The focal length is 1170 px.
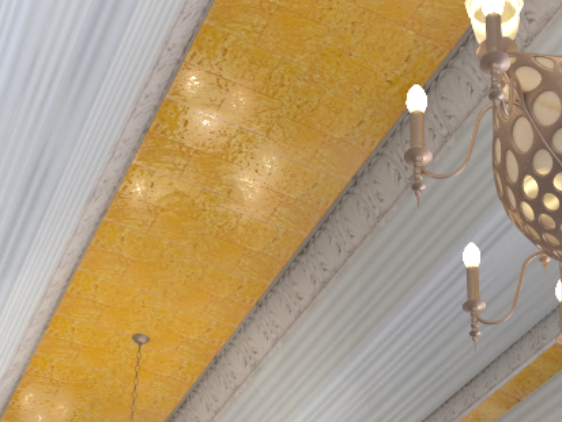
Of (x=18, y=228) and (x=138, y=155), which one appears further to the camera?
(x=138, y=155)

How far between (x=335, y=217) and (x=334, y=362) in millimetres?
728

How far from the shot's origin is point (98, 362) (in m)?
6.78

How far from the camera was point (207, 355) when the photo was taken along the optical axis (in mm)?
6654

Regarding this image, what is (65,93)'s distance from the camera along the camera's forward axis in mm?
4482

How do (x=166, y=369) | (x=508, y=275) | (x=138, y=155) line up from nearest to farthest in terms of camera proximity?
1. (x=508, y=275)
2. (x=138, y=155)
3. (x=166, y=369)

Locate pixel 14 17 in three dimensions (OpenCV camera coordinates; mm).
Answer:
(-832, -574, 4132)

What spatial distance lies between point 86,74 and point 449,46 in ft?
4.60

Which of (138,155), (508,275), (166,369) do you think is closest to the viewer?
(508,275)

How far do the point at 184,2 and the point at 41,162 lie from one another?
0.83 m

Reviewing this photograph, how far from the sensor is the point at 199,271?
19.9 ft

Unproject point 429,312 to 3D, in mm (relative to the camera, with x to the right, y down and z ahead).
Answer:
(668, 444, 5354)

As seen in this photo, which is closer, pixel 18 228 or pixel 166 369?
pixel 18 228

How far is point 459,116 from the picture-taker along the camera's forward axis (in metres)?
4.86

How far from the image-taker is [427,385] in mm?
5643

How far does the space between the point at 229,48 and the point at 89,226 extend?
1.24 m

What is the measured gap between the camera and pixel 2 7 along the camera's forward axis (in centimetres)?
405

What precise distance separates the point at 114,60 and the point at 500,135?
217 cm

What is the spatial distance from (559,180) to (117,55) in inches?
90.6

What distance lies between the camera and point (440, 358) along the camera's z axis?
5522 millimetres

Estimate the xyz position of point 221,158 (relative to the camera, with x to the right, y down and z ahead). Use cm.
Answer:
(-25, -21, 542)

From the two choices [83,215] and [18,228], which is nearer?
[18,228]

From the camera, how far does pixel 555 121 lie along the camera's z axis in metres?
2.34
